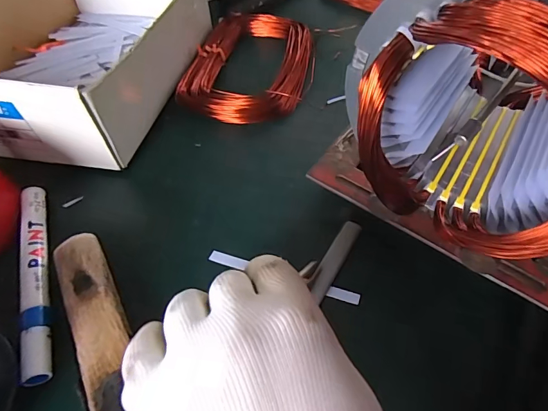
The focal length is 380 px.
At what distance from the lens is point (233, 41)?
1.401ft

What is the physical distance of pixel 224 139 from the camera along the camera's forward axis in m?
0.357

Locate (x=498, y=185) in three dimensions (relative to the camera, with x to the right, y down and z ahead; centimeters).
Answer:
(12.8, -1.2, 20.1)

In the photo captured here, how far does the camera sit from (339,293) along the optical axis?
263 millimetres

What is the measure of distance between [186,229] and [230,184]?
0.171 ft

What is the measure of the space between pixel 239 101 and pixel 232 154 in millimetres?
53

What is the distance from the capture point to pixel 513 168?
194mm

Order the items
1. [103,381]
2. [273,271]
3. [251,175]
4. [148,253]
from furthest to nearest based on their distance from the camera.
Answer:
[251,175]
[148,253]
[103,381]
[273,271]

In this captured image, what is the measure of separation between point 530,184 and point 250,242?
0.191 m

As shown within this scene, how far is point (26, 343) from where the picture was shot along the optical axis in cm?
24.8

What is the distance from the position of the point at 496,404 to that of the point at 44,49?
22.43 inches

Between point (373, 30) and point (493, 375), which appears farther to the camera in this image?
point (493, 375)

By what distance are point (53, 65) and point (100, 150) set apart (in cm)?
15.9

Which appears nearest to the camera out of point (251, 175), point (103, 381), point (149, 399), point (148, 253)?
point (149, 399)

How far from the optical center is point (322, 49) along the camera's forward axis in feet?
1.404

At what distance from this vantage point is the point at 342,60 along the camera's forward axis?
1.352 feet

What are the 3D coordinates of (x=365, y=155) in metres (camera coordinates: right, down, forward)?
(0.046, -0.025, 0.185)

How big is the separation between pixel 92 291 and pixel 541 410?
0.372m

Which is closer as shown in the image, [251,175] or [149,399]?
[149,399]

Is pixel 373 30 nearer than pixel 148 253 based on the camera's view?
Yes

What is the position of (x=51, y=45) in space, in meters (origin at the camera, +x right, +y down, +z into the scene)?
(-0.235, -0.172, 0.428)

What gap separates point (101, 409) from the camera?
0.714ft

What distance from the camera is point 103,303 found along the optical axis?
9.85 inches
